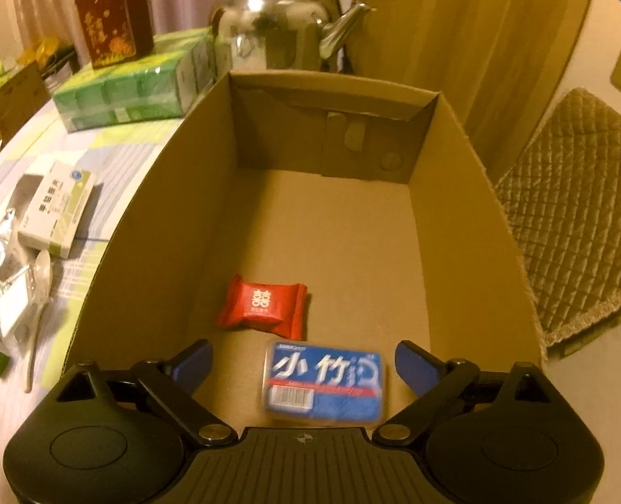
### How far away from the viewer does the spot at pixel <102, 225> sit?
29.5cm

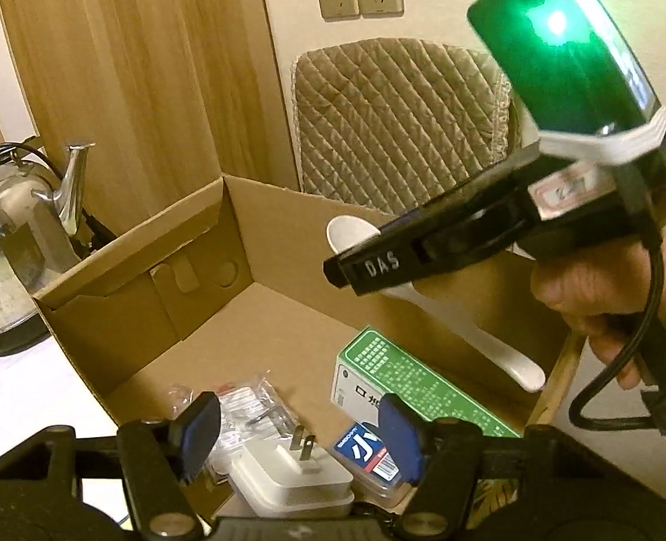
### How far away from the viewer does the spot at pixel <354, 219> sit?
25.8cm

